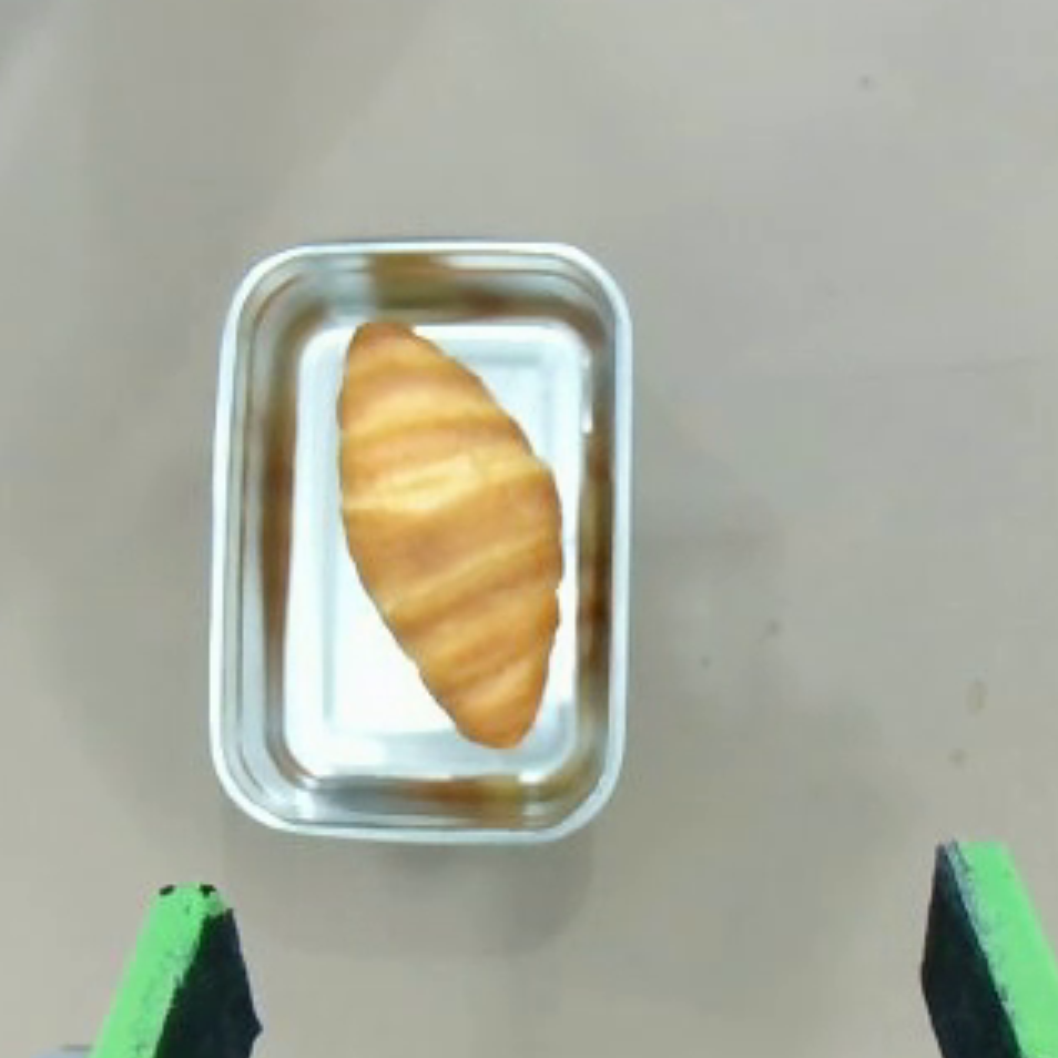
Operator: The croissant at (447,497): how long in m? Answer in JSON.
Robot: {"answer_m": 0.116}
